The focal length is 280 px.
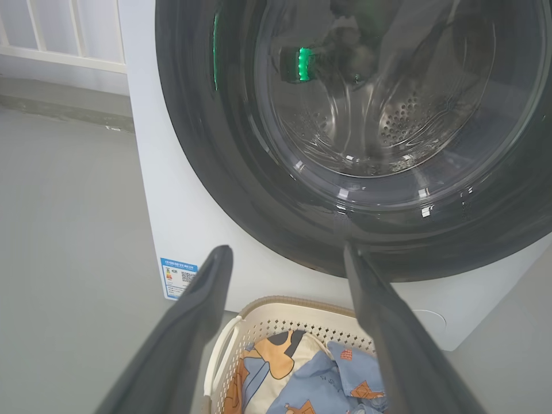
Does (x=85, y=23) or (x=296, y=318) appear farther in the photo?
(x=85, y=23)

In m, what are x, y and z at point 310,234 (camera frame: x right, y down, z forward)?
(0.045, 0.037, 0.372)

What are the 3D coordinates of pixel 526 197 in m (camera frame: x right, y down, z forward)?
(0.269, -0.010, 0.282)

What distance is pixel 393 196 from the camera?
1.204 ft

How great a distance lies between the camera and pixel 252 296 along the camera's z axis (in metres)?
0.512

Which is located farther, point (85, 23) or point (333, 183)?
point (85, 23)

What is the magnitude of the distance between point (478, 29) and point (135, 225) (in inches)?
30.04

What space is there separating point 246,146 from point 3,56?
1417mm

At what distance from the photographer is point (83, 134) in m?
1.083

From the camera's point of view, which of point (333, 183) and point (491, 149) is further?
point (333, 183)

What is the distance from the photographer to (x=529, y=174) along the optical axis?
0.891 feet

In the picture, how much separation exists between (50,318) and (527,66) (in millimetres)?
774

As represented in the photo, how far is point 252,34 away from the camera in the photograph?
278 mm

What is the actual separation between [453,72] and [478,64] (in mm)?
24

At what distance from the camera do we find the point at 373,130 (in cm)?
34.8

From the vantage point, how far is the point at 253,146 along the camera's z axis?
0.343m

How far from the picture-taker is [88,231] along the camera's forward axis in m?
0.706

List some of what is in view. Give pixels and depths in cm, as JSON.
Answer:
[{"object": "white box-shaped front-loading washer", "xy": [181, 230], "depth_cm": 44.4}]
